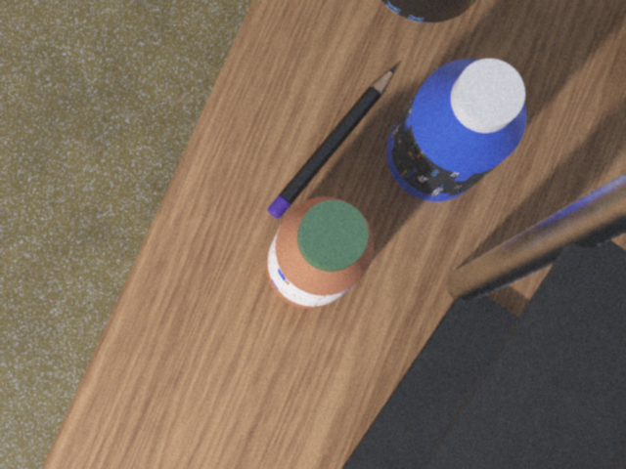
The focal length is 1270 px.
> Estimate how far from the lens the bottle near column 457, row 128 is. A rough figure will do. Tell me briefly.
Estimated at 56 cm.
> How far back from the lens is the pencil near column 329, row 147? A rough figure will do. Tell me briefly.
Somewhere near 66 cm.
> Depth reading at point column 317, row 256? A rough figure will do. Answer in a sentence.
I'd say 55 cm.
> What depth would a depth sensor at the camera report for point column 372, row 105? A rough figure will do. Answer in a sentence.
It's about 66 cm away.
